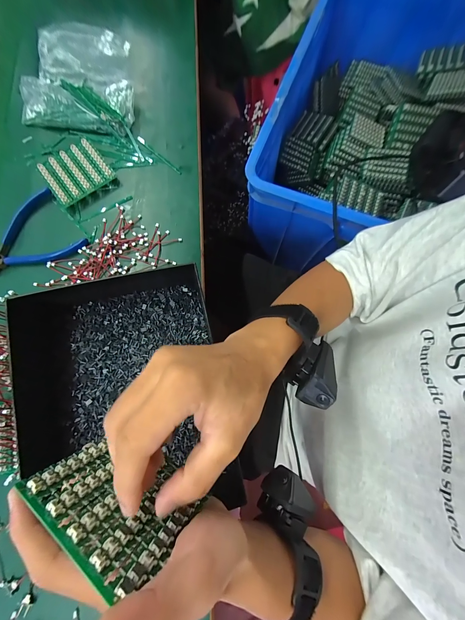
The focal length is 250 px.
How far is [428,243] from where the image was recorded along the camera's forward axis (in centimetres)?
22.5

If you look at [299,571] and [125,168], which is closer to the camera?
[299,571]

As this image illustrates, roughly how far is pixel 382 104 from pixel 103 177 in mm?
693

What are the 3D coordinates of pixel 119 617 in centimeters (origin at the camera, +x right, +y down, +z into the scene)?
(-4.4, 11.9, 9.5)

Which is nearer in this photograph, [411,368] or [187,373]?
[187,373]

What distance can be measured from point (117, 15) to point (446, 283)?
2.356 feet

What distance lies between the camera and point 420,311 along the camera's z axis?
0.239 m

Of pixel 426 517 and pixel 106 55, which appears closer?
pixel 426 517

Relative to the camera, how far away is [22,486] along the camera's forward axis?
5.31 inches

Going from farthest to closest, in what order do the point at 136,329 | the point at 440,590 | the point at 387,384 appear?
the point at 136,329 > the point at 387,384 > the point at 440,590

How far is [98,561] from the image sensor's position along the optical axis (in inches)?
4.57

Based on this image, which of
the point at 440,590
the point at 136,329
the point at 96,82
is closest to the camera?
the point at 440,590

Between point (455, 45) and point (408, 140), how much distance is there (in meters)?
0.314

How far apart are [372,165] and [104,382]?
588mm

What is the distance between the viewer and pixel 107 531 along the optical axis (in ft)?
0.431

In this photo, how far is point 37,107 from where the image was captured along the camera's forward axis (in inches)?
14.94

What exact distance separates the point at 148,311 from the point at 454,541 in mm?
320

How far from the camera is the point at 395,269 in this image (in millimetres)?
241

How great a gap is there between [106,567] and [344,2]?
1070mm

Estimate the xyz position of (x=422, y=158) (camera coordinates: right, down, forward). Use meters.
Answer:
(0.352, -0.282, 0.456)

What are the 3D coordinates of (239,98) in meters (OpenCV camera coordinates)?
(0.026, -0.789, 0.914)

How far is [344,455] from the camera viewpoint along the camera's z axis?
0.298 m

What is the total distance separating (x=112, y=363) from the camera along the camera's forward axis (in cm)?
27.4
